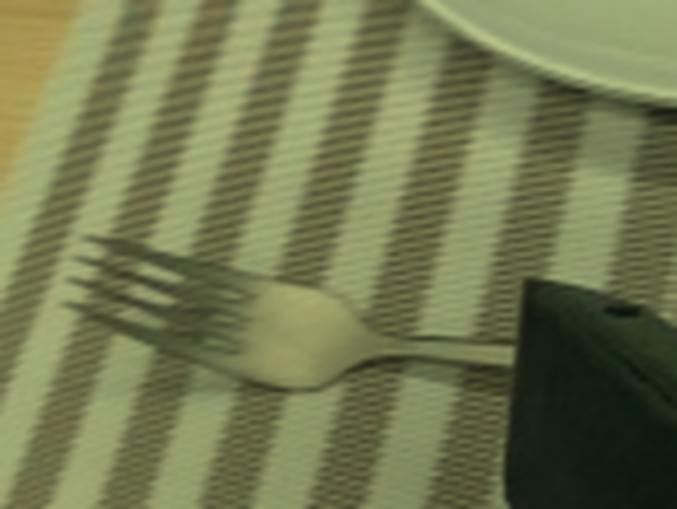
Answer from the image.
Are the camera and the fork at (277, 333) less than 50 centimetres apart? yes
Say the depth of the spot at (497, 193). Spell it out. twenty-three centimetres
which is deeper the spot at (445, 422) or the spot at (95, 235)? the spot at (95, 235)
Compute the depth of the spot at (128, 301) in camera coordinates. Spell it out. twenty-four centimetres
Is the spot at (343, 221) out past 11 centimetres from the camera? yes
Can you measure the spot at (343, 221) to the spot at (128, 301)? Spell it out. five centimetres
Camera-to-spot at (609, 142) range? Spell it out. twenty-three centimetres
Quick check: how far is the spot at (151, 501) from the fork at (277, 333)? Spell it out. five centimetres
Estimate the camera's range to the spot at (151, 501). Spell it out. twenty-one centimetres
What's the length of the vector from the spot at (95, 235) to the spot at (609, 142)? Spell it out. twelve centimetres
